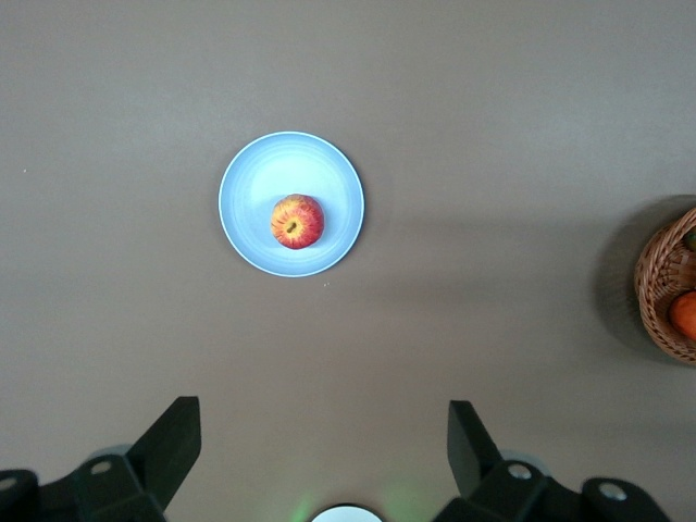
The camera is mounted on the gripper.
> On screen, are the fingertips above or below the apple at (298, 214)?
Below
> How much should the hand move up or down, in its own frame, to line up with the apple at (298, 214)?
Up: 9.4 cm
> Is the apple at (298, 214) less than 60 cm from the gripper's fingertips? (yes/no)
Yes
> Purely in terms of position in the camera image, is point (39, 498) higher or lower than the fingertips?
Lower
